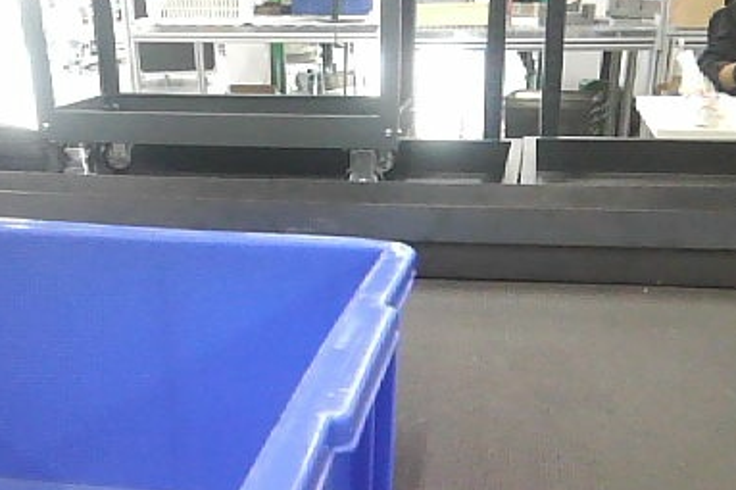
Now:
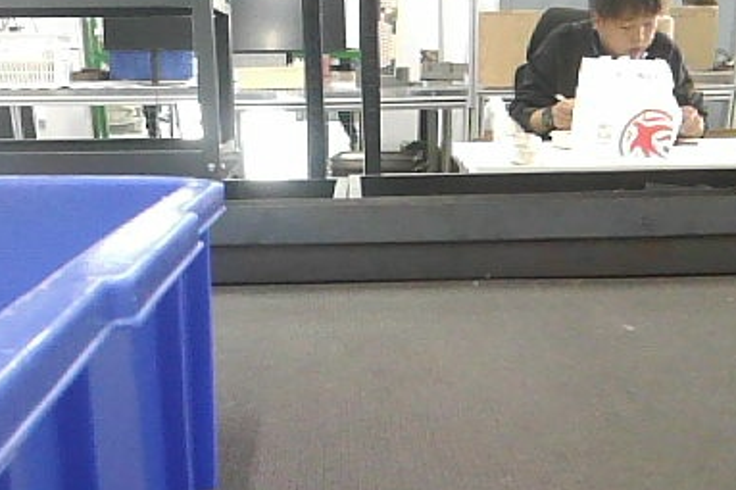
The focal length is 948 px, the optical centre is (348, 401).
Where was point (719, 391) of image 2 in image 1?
out of view
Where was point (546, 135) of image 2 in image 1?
out of view
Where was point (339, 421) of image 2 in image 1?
[501, 445]
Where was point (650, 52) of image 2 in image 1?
out of view
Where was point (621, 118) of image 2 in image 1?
out of view
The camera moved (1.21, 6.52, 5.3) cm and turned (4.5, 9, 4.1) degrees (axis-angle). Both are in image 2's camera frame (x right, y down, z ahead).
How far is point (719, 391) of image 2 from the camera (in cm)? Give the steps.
Same point in image 1: out of view, so can't triangulate
Depth ≈ 64.0 cm
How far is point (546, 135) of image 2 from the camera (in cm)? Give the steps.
Same point in image 1: out of view, so can't triangulate
Depth ≈ 250.2 cm
